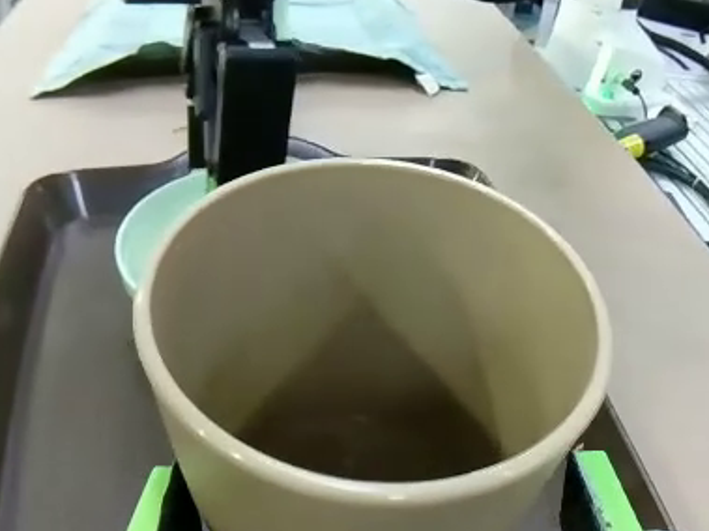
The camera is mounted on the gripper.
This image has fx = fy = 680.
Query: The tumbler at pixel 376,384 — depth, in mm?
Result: ~157 millimeters
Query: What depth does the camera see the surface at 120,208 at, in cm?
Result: ~40.3 centimeters
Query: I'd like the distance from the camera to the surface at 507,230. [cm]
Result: ~12.4 centimeters
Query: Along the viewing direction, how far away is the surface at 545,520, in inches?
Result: ~10.3 inches
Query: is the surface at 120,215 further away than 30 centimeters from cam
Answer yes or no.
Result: yes
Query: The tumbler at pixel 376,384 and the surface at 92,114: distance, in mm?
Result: ~437 millimeters
